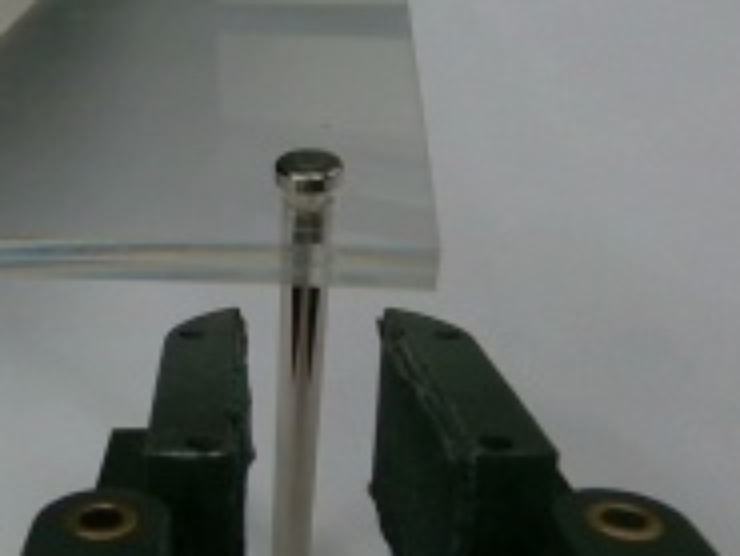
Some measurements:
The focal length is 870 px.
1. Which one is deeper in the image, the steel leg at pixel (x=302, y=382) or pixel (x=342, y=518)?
pixel (x=342, y=518)
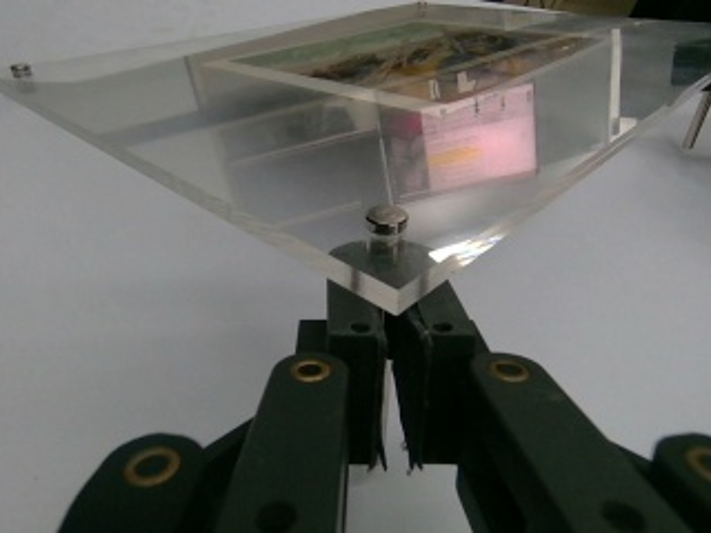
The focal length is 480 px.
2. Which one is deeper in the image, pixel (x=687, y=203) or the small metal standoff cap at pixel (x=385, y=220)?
pixel (x=687, y=203)
